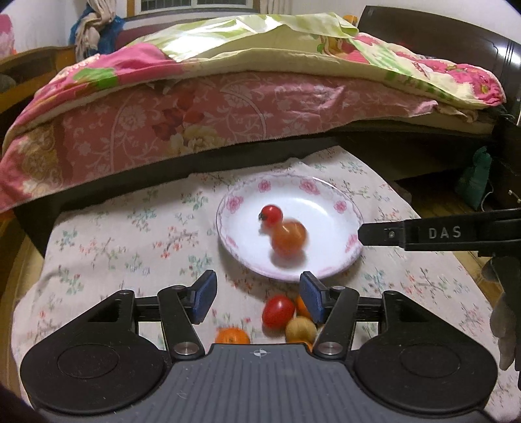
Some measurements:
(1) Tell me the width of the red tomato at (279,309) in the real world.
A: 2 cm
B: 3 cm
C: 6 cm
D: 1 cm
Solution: B
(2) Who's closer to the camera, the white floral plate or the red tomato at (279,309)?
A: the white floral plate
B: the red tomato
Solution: B
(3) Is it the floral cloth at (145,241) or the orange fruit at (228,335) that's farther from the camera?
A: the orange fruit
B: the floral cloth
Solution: B
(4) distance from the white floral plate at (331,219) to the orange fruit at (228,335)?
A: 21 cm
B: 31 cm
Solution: A
